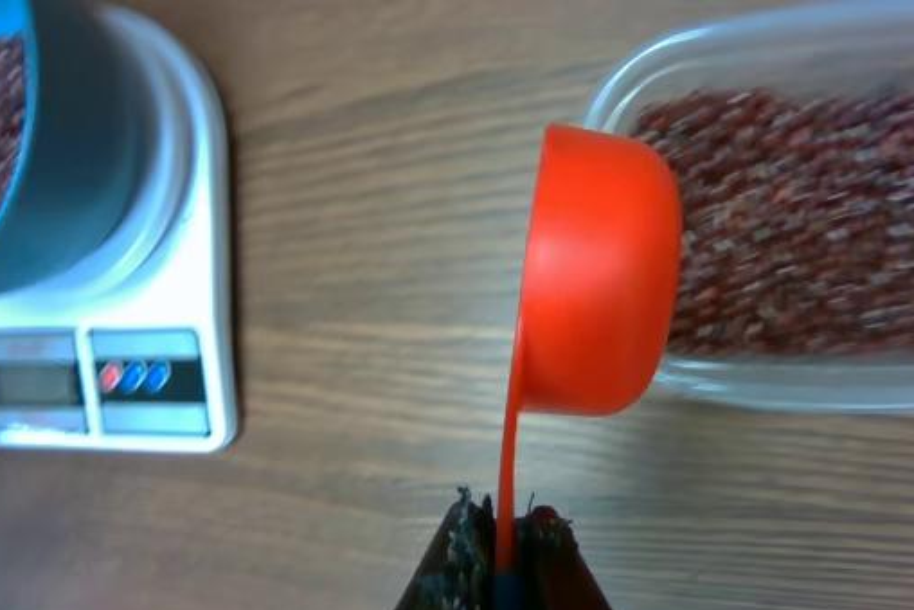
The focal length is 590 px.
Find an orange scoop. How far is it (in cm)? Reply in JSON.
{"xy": [583, 305], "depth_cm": 10.1}
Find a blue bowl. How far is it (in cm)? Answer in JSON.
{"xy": [80, 161], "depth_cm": 21.7}
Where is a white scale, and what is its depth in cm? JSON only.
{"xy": [99, 348], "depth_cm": 29.1}
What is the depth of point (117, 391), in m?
0.29
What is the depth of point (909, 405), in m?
0.17
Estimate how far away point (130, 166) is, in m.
0.25
